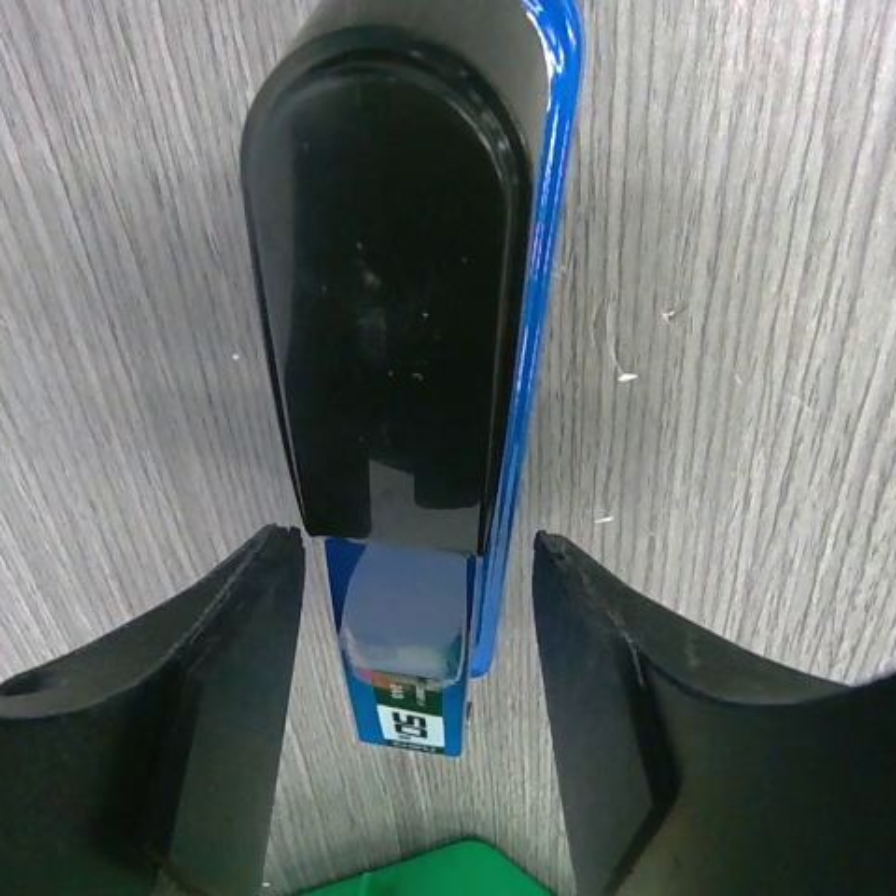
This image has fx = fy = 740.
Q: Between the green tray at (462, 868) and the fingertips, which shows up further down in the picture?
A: The green tray at (462, 868).
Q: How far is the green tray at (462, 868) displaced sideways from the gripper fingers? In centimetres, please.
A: 1.2 cm right.
